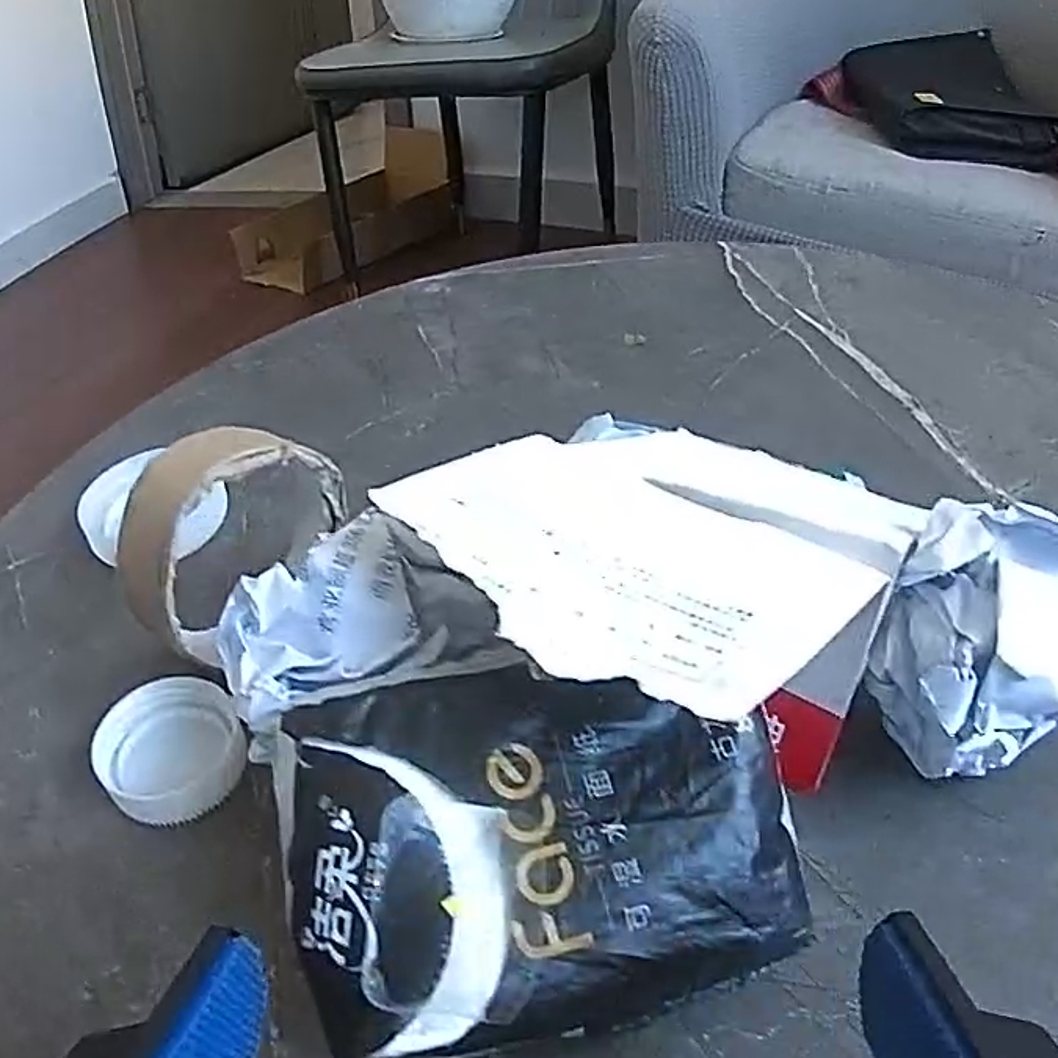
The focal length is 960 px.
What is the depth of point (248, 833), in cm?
17.2
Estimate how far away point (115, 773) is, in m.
0.177
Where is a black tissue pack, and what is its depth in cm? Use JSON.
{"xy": [530, 869], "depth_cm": 13.1}
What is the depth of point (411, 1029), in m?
0.123
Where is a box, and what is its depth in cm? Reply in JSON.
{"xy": [657, 572], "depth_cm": 14.1}
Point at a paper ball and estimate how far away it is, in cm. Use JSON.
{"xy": [1002, 634], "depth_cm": 14.3}
